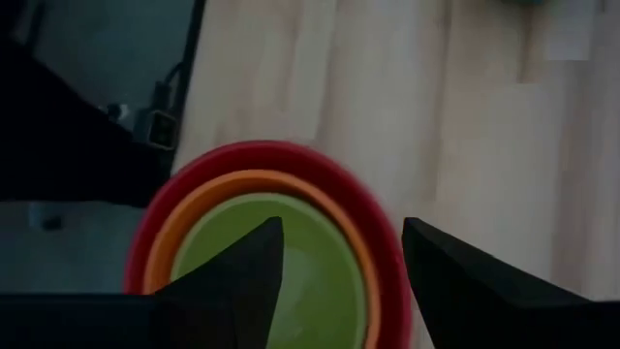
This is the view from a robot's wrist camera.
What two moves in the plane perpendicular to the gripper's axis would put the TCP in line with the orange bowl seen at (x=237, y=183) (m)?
You'd move 0.078 m to the left and 0.053 m down.
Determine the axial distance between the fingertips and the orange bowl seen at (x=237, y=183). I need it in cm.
Approximately 17.4 cm.
